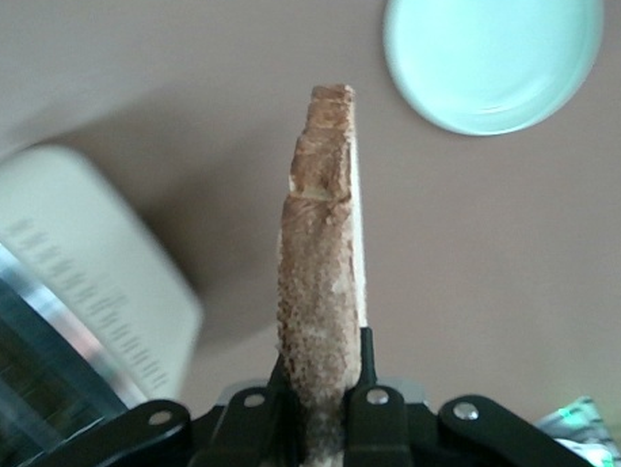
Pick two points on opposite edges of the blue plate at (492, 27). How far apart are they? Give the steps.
Real size ≈ 21.3 cm
Edges: (384, 35), (601, 15)
Size in the image = √((601 − 384)² + (35 − 15)²) = 218 px
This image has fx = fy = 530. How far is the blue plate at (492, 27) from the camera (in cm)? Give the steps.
Distance = focal length × real size / size in the image = 530 × 21.3 / 218 = 51.8 cm
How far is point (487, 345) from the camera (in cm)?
62.0
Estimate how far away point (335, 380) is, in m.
0.121
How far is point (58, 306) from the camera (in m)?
0.355
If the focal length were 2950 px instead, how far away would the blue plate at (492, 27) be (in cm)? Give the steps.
Distance = focal length × real size / size in the image = 2950 × 21.3 / 218 = 288.2 cm
